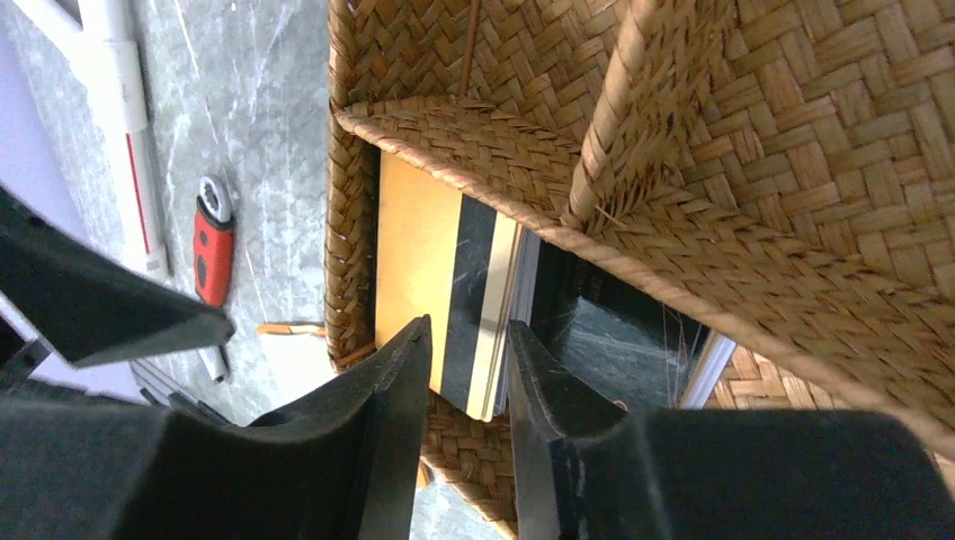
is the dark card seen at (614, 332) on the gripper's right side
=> yes
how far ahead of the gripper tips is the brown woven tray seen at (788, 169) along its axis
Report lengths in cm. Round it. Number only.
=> 2
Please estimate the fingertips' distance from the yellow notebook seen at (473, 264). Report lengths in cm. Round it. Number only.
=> 2
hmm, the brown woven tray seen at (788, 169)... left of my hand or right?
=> right
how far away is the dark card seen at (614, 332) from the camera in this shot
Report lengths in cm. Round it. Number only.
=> 16
